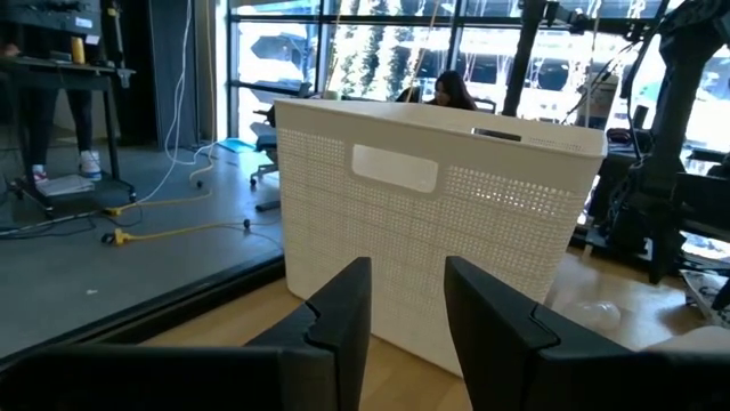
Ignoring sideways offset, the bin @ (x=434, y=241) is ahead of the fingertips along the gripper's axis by 160 mm.
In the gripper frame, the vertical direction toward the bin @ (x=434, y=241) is down.
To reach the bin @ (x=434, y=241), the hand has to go right.
